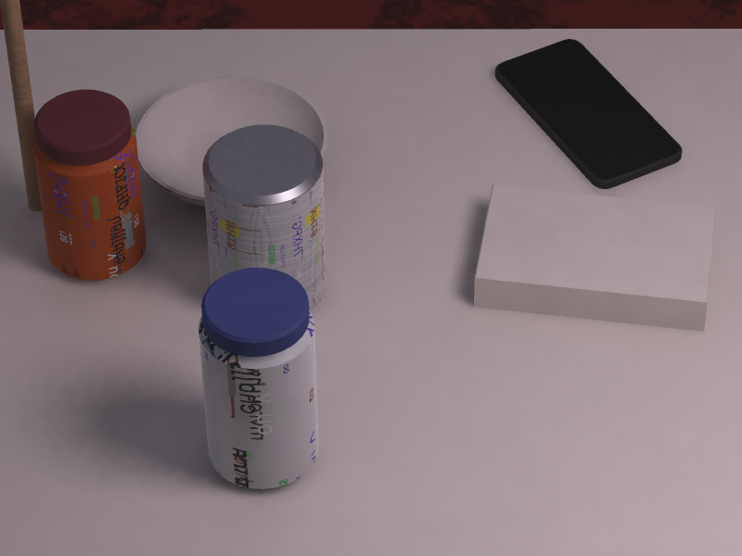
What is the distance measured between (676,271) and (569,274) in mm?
67

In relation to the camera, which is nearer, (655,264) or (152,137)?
(655,264)

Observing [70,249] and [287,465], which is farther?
[70,249]

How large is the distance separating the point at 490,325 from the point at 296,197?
16.0 cm

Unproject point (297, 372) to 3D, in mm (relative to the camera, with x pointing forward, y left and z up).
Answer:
(1454, 42, -54)

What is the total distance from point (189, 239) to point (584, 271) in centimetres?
26.3

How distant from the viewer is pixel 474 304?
5.326ft

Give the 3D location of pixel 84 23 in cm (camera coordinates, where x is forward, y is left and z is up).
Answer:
(295.6, 33.2, 29.5)

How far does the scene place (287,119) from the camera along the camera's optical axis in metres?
1.737

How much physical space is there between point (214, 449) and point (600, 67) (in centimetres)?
45.1

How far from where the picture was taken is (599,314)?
63.45 inches

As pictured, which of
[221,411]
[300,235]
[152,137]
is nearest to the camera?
[221,411]

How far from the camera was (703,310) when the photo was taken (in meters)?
1.595

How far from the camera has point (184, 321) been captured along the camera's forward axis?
1.619 metres

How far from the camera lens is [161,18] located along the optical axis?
9.714 ft

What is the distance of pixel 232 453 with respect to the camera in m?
1.494

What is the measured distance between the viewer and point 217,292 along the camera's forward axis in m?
1.454
